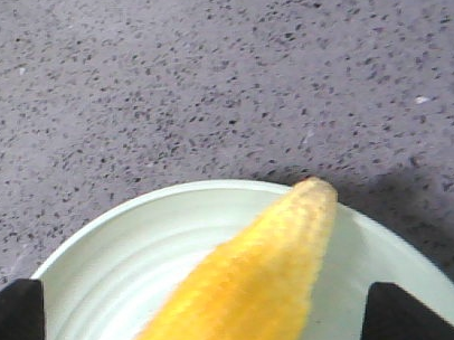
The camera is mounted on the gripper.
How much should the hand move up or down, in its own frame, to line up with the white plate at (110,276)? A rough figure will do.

For the arm to point straight at the white plate at (110,276), its up/down shift in the tool frame is 0.03 meters down.

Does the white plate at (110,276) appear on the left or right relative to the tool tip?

Aligning the TCP with the white plate at (110,276) requires a shift to the left.

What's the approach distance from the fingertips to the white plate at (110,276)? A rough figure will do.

Depth-wise, along the approach, the white plate at (110,276) lies in front of the fingers by 0.08 meters.

